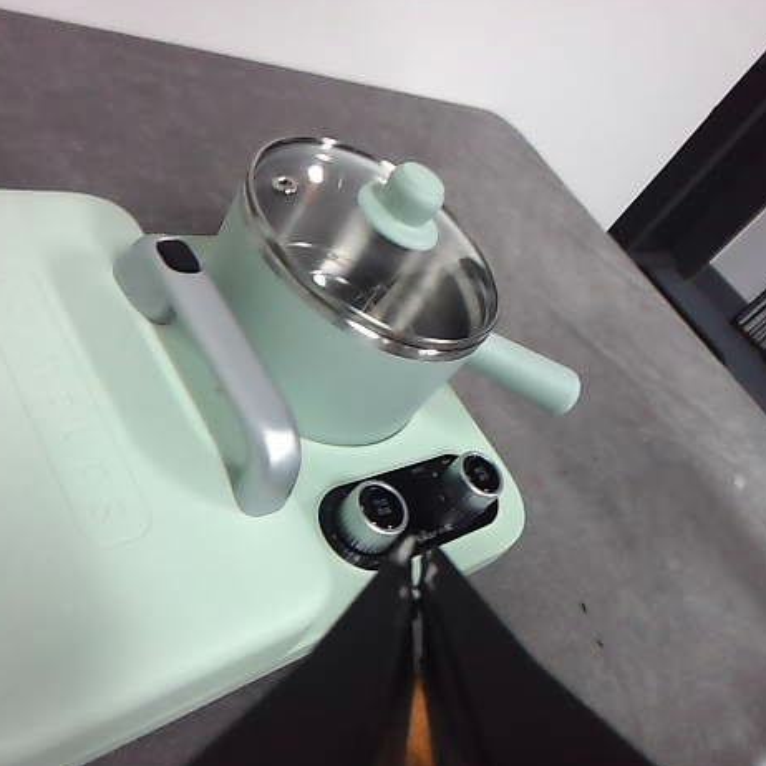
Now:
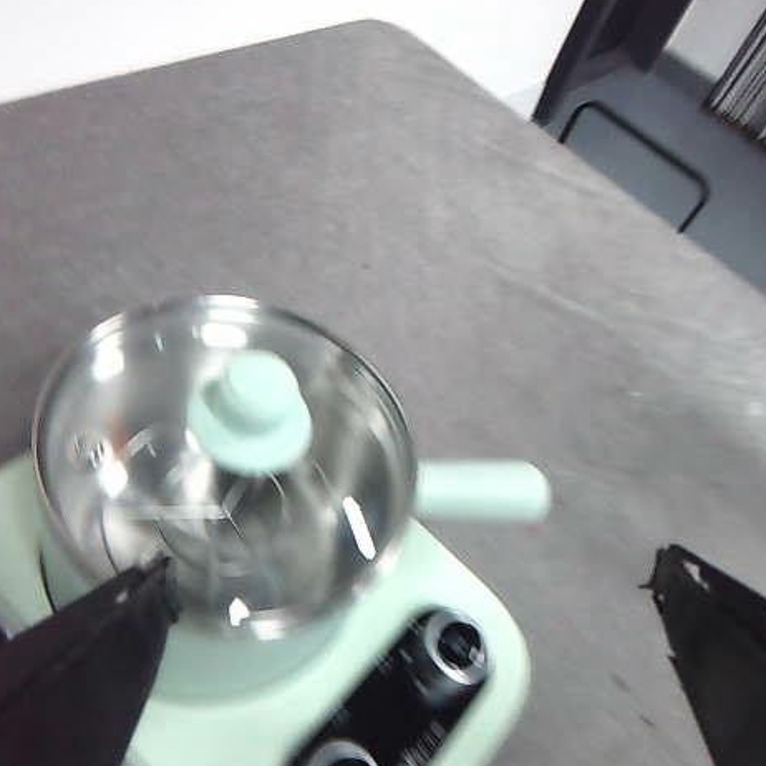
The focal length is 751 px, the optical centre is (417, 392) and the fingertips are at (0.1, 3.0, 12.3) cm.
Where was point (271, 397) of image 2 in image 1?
[426, 193]
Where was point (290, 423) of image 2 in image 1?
[426, 227]
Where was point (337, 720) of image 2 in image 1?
[381, 476]
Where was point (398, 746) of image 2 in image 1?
[419, 527]
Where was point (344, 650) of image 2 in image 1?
[392, 445]
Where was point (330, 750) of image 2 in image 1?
[376, 482]
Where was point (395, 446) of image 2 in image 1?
[478, 299]
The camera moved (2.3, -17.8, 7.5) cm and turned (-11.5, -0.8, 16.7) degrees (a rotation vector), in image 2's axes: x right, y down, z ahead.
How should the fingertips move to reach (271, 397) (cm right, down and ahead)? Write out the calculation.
In image 1: (426, 193)
Lens distortion: small
Corrected for the turn = (426, 193) rotated by (11.5, 0.8, -16.7) degrees = (352, 27)
Parallax in y = 27 - 397 = -370 px
Pixels from centre = 27 - 392 = -365 px
Depth = (focal length · move down - pixels from centre · move ahead) / parallax = (751 · (-17.8) - (-365) · 7.5) / (-370) = (-13367.8 - (-2737.5)) / (-370) = -10630.3 / (-370) = 28.7 cm
Right of the camera = (x - centre x) · depth / focal length = (271 - 417) · 28.7 / 751 = -5.6 cm
Down from the camera = (y - centre y) · depth / focal length = (397 - 392) · 28.7 / 751 = 0.2 cm
Offset = (right, down, depth) - fingertips = (-5.6, 0.2, 28.7) - (0.1, 3.0, 12.3) = (-5.7, -2.8, 16.4) cm
Between the fingers? no
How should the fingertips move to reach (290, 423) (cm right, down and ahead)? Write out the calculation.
In image 1: (426, 227)
Lens distortion: small
Corrected for the turn = (426, 227) rotated by (11.5, 0.8, -16.7) degrees = (363, 65)
Parallax in y = 65 - 423 = -358 px
Pixels from centre = 65 - 392 = -327 px
Depth = (focal length · move down - pixels from centre · move ahead) / parallax = (751 · (-17.8) - (-327) · 7.5) / (-358) = (-13367.8 - (-2452.5)) / (-358) = -10915.3 / (-358) = 30.5 cm
Right of the camera = (x - centre x) · depth / focal length = (290 - 417) · 30.5 / 751 = -5.2 cm
Down from the camera = (y - centre y) · depth / focal length = (423 - 392) · 30.5 / 751 = 1.3 cm
Offset = (right, down, depth) - fingertips = (-5.2, 1.3, 30.5) - (0.1, 3.0, 12.3) = (-5.3, -1.7, 18.2) cm
Between the fingers? no
